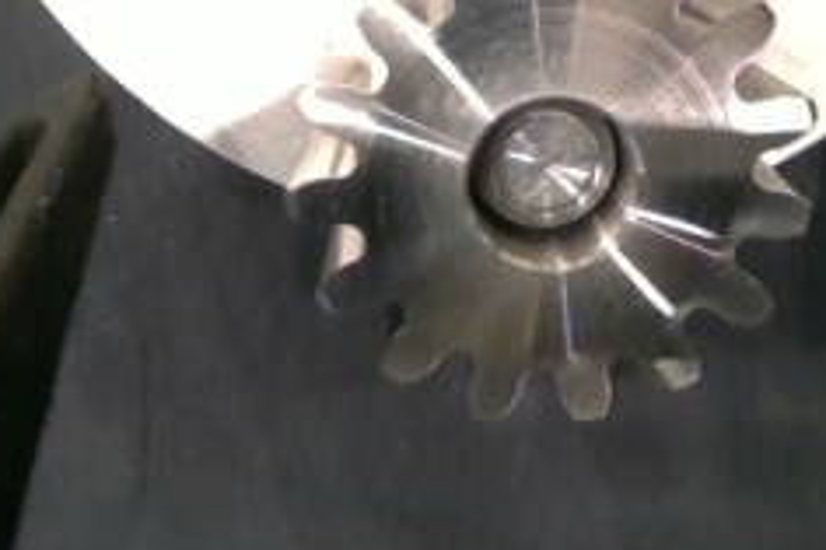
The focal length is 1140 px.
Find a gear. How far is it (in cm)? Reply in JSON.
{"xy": [544, 183], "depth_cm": 11.0}
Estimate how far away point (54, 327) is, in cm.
10.6
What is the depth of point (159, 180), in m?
0.15
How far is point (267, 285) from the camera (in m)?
0.15
